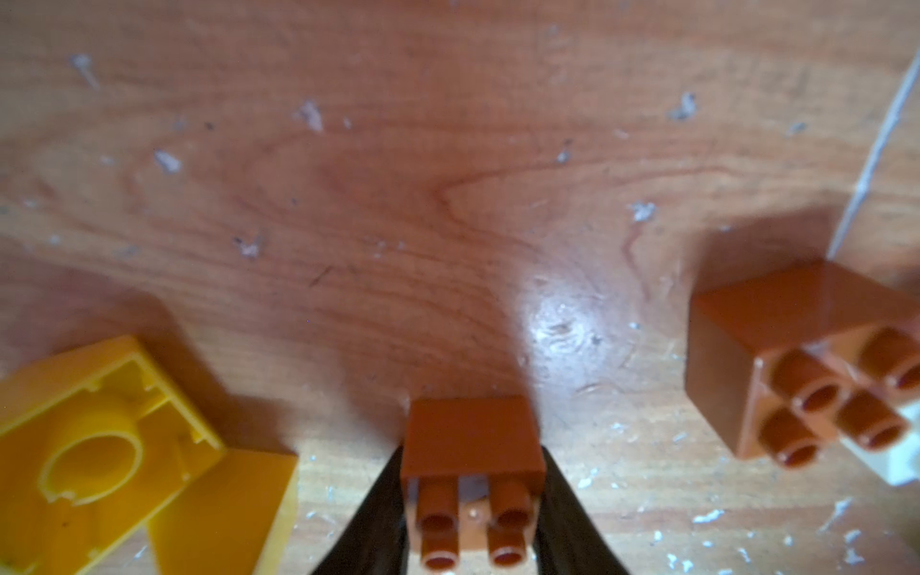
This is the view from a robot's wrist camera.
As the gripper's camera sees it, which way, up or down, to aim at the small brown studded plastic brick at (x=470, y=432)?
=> That's a move up.
